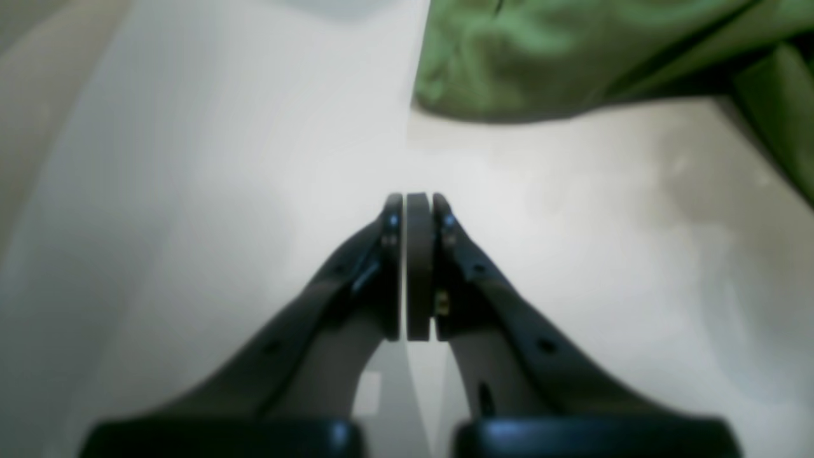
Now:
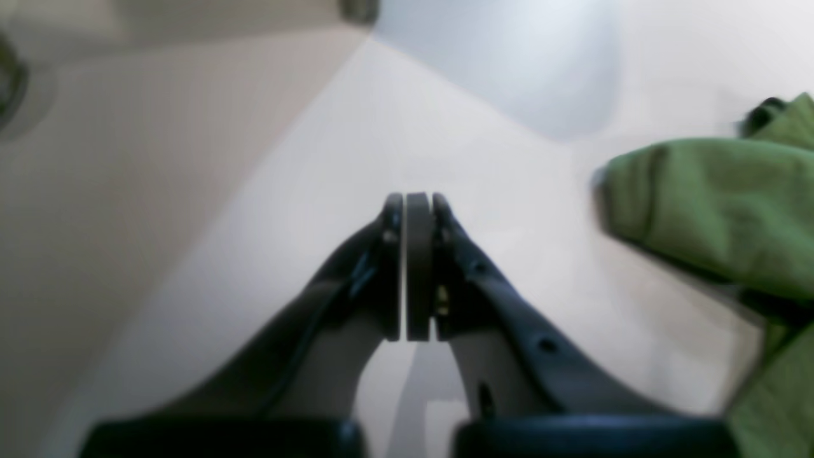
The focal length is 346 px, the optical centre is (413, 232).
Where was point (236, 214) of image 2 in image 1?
[73, 165]
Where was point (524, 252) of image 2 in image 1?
[322, 142]
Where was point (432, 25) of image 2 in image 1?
out of view
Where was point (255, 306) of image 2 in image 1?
[95, 240]
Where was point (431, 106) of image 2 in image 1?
[231, 19]
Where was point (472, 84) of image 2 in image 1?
out of view
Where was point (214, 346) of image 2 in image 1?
[69, 279]
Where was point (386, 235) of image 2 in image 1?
on the gripper
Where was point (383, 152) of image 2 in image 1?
[189, 77]
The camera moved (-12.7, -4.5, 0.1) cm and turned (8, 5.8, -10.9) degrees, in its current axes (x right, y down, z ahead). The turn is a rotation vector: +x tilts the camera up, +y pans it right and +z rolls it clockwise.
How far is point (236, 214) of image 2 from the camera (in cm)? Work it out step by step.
Same point in image 1: (73, 165)
Lens distortion: small
Corrected for the turn = (73, 165) rotated by (-8, -5.8, 10.9) degrees = (26, 138)
Disparity in x = 26 - 236 = -210 px
Pixels from centre = 26 - 413 = -387 px
Depth = (focal length * move right - pixels from centre * move ahead) / disparity = (346 * (-12.7) - (-387) * 0.1) / (-210) = (-4394.2 - (-38.7)) / (-210) = -4355.5 / (-210) = 20.7 cm
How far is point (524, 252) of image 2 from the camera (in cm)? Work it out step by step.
Same point in image 1: (322, 142)
Lens distortion: small
Corrected for the turn = (322, 142) rotated by (-8, -5.8, 10.9) degrees = (301, 171)
Disparity in x = 301 - 524 = -223 px
Pixels from centre = 301 - 413 = -112 px
Depth = (focal length * move right - pixels from centre * move ahead) / disparity = (346 * (-12.7) - (-112) * 0.1) / (-223) = (-4394.2 - (-11.2)) / (-223) = -4383 / (-223) = 19.7 cm
